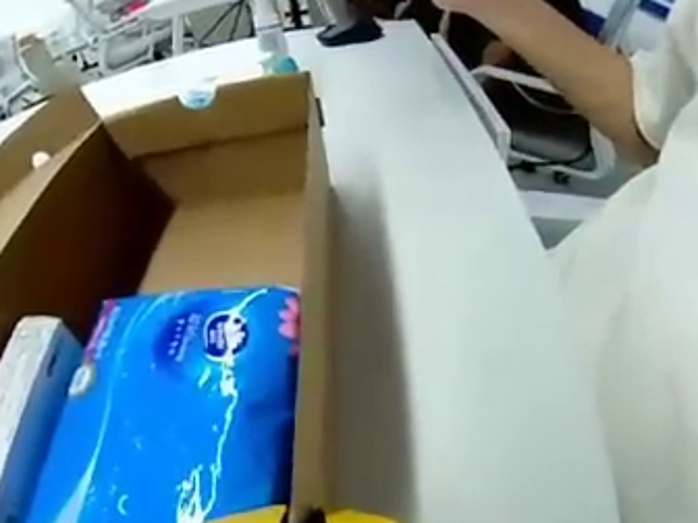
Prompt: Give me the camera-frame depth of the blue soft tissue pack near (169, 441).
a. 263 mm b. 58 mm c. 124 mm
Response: c

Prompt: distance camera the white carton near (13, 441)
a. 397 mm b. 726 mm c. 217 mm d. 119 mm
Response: d

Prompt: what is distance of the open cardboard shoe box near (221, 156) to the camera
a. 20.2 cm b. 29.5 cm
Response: b

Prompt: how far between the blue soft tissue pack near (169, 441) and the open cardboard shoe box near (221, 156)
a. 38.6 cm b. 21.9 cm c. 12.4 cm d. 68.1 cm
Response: b

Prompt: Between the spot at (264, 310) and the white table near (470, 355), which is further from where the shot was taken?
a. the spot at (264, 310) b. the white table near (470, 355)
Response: b

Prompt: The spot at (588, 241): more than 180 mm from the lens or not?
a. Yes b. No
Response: a

